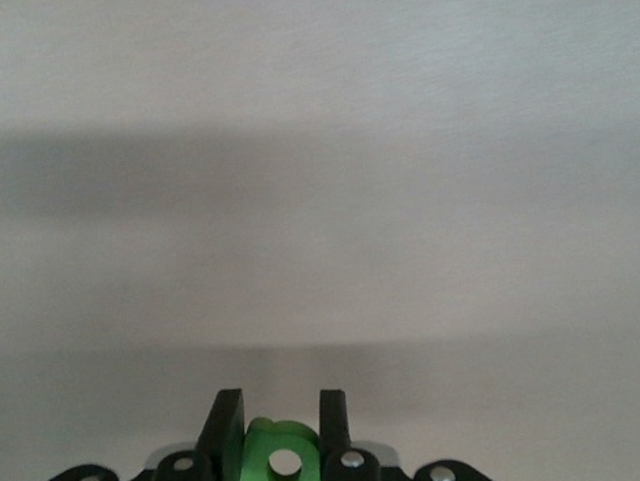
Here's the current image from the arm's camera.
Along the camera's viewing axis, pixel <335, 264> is 19 centimeters out.
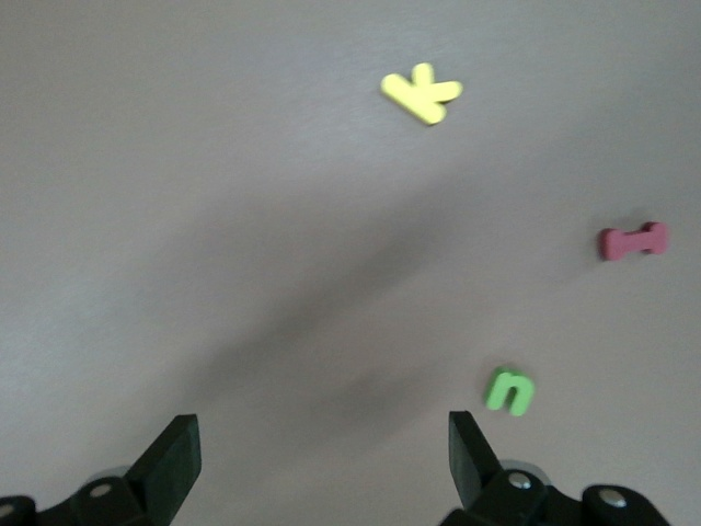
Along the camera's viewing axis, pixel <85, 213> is 22 centimeters out.
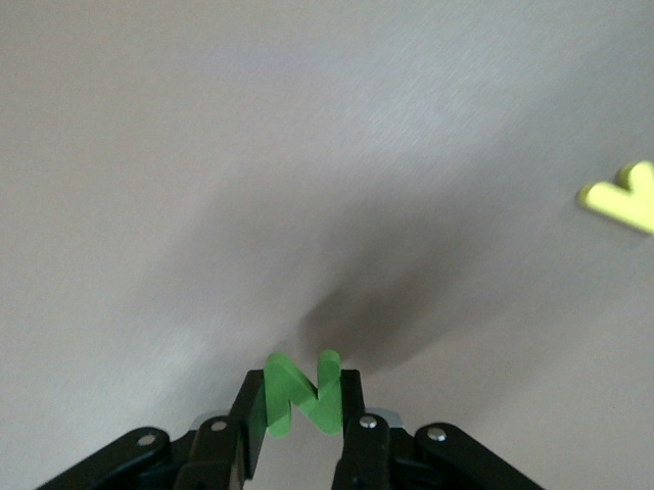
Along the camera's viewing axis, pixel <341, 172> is 16 centimeters out.
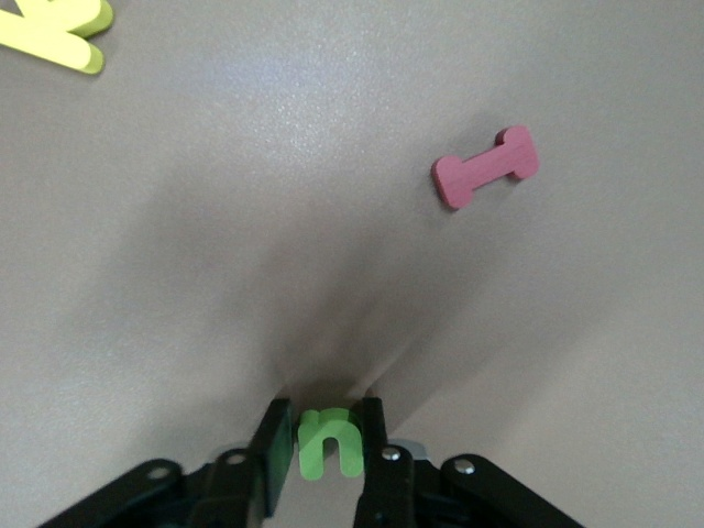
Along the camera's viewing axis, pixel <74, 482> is 15 centimeters out.
